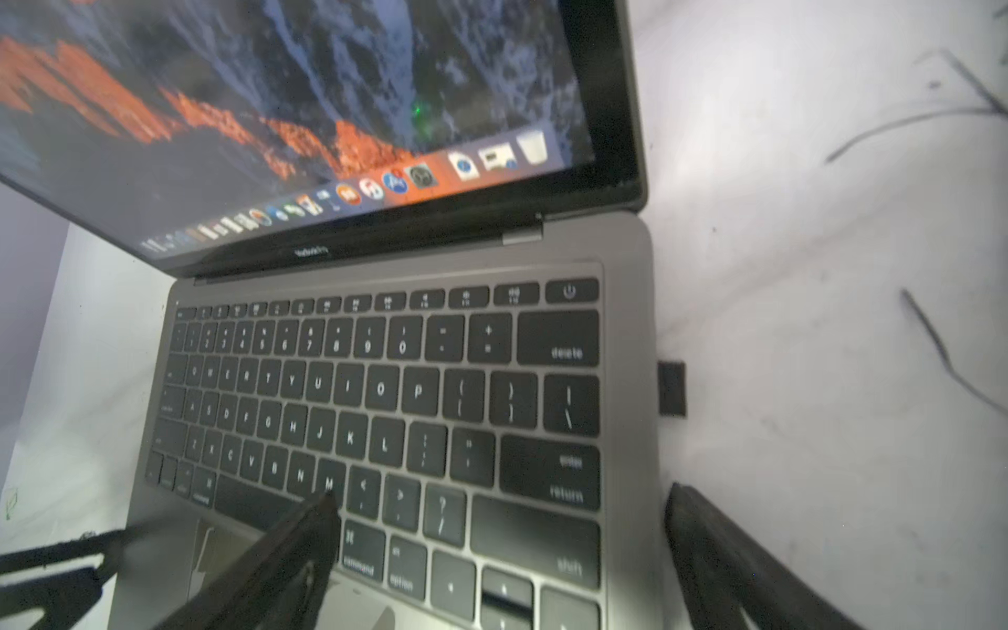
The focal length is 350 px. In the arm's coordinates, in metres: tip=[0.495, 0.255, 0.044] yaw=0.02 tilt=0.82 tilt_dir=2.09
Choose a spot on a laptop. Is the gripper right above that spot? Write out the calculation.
Laptop: at (373, 171)
Where the gripper would land: (520, 497)
Gap right in the picture ≈ -0.040 m
Gap up in the picture ≈ 0.096 m
Picture right, in the arm's axes = (cos(yaw), sin(yaw)) = (cos(0.02), sin(0.02)) = (1.000, 0.020)
Picture up, in the arm's axes = (-sin(yaw), cos(yaw)) = (-0.020, 1.000)
Move = gap right * picture right + gap up * picture up = -0.040 * (1.000, 0.020) + 0.096 * (-0.020, 1.000) = (-0.042, 0.095) m
Goal = tip + move = (0.495, 0.255) + (-0.042, 0.095) = (0.453, 0.350) m
Length of the move = sqrt((-0.042)^2 + 0.095^2) = 0.104 m
Lined up (within 0.02 m)? 0.104 >= 0.02, so no
